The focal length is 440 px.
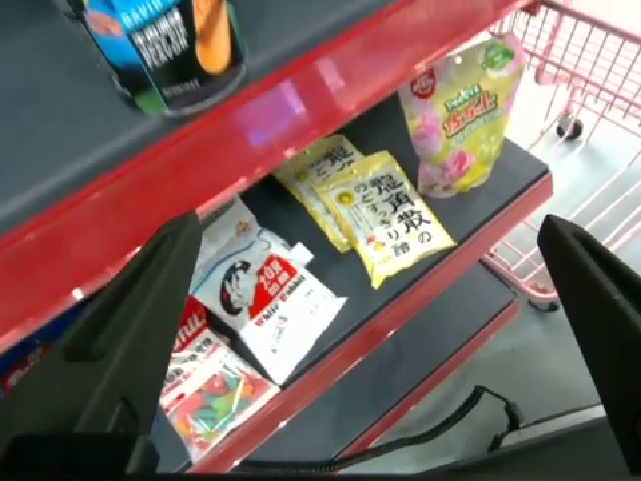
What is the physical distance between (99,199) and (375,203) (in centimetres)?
47.5

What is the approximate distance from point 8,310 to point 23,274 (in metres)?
0.018

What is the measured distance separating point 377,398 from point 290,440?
19.6cm

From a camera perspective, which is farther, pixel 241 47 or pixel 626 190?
pixel 626 190

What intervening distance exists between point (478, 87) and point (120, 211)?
483 mm

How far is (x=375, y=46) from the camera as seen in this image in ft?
0.758

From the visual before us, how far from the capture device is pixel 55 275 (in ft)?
0.645

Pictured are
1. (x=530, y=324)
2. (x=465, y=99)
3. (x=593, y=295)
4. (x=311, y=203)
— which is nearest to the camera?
(x=593, y=295)

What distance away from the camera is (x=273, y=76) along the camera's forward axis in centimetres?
21.1

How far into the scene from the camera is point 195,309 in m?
0.569

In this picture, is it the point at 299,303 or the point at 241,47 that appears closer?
the point at 241,47

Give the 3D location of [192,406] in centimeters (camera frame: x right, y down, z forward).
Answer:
(-15.3, 20.1, 53.2)

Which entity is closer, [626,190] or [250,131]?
[250,131]

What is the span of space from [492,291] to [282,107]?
2.920ft

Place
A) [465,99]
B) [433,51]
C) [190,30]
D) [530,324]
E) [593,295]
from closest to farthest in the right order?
[593,295] < [190,30] < [433,51] < [465,99] < [530,324]

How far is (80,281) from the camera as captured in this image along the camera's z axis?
0.662ft

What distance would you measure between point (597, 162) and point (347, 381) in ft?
3.004

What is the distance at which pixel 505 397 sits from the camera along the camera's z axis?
3.205 ft

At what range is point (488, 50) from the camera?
534 mm

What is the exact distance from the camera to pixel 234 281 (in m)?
0.577

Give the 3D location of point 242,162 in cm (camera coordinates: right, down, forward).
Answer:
(-3.8, -3.8, 21.7)

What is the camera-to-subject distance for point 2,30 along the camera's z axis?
27.2 cm

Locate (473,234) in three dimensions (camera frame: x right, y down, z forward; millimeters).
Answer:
(219, -8, 625)
